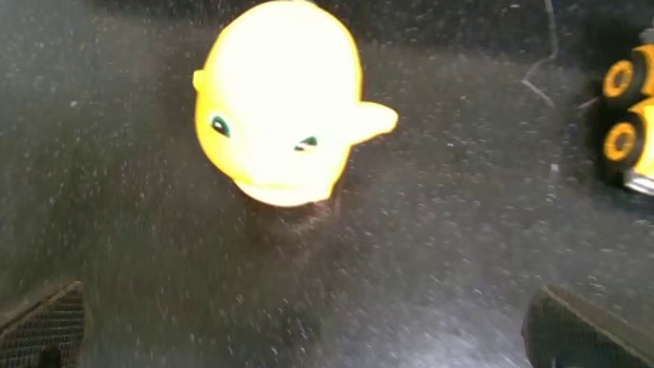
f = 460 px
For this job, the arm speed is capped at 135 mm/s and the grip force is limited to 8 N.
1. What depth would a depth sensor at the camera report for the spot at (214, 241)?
26cm.
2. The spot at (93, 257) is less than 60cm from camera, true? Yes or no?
Yes.
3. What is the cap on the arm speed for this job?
The arm speed is capped at 135 mm/s.
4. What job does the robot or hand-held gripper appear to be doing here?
It appears to be approaching a toy to pick it up.
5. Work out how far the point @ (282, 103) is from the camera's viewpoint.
15cm.
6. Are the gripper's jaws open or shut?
Open, with nothing held
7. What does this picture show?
A shiny, rounded yellow toy with eyes sits on a dark speckled surface, with part of a yellow wheeled toy at the right edge and two dark gripper tips at the bottom corners.
